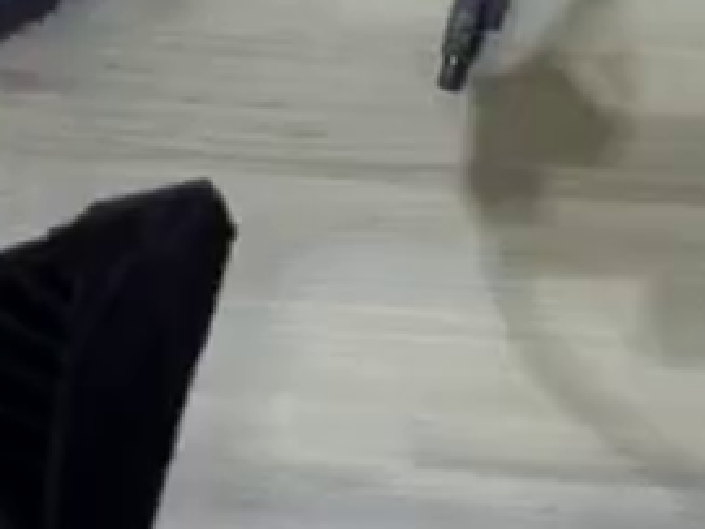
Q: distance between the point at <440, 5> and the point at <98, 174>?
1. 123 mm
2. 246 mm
1

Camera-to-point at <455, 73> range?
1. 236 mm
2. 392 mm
2

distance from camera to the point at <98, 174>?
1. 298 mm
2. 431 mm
2

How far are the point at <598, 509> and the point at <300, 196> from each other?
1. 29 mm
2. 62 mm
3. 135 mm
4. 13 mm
3

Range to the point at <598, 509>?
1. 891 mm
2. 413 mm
2

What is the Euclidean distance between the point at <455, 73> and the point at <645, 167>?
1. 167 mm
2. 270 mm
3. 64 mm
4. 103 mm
3

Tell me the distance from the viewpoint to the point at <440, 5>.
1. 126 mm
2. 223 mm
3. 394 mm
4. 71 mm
3

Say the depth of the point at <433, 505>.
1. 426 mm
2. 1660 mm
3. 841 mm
1

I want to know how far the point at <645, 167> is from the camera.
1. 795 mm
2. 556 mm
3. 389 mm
3

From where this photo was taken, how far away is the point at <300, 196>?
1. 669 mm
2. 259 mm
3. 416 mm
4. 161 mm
3

